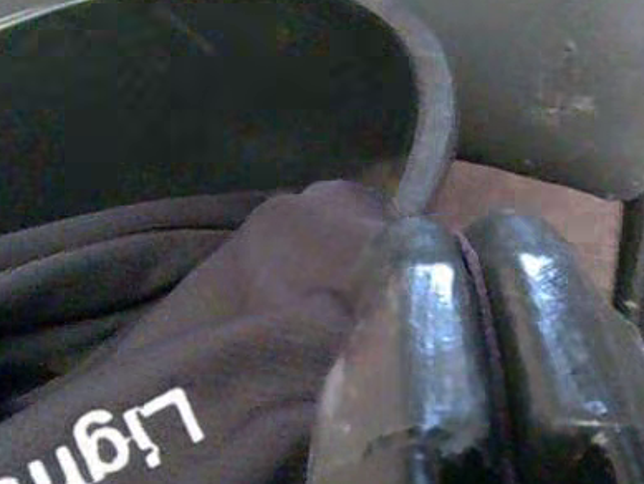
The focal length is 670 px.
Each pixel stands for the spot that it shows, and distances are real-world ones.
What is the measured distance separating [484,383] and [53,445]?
0.082 m

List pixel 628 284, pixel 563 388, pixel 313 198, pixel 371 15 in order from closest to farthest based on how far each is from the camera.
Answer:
pixel 563 388 < pixel 313 198 < pixel 371 15 < pixel 628 284

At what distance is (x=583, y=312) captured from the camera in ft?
0.210

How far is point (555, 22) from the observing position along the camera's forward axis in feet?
0.967

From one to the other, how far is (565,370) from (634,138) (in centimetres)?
26.8

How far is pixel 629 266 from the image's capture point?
0.311 meters

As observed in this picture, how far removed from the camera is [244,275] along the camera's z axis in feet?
0.414

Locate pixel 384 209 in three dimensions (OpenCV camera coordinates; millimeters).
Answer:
(13, -6, 137)

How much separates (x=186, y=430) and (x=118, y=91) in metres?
0.269

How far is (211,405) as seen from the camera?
10.5 centimetres

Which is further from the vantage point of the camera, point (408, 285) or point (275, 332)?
point (275, 332)

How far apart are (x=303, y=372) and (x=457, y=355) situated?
43 millimetres

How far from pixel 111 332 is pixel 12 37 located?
7.22 inches

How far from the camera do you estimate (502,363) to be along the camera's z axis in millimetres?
64

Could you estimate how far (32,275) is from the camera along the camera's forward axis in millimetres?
222

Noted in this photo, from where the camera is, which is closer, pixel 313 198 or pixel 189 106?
pixel 313 198

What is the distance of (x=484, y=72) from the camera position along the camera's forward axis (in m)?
0.318

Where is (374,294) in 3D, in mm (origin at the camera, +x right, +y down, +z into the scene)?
(6, 5, 69)

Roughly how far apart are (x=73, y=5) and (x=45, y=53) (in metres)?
0.027

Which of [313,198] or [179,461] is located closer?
[179,461]

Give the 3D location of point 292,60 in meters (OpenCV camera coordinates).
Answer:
(-0.012, -0.079, 0.300)

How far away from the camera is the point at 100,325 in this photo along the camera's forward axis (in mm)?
216

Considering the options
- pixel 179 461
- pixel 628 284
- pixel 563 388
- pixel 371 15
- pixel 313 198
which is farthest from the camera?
pixel 628 284
